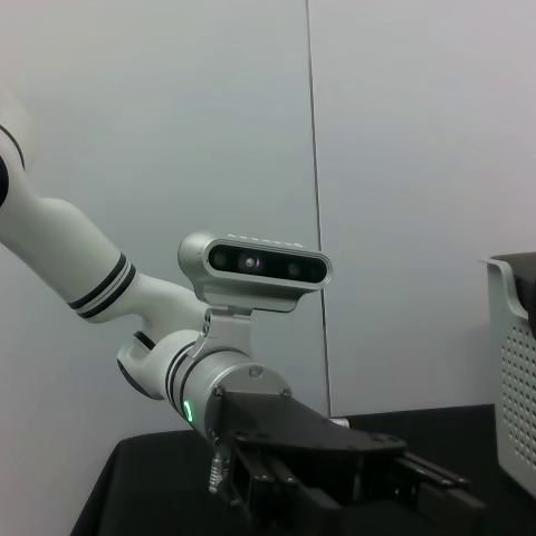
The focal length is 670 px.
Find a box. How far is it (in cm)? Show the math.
Position in the image: (530, 369)
Opposite edges: (527, 254), (527, 490)
Size in pixels = 490 − 254 = 236 px
Real size ≈ 20.5 cm
Depth = focal length × real size ÷ size in pixels = 670 × 20.5 ÷ 236 = 58.2 cm
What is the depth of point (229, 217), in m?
0.786
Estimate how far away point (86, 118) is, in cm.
76.0
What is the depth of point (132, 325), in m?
0.788
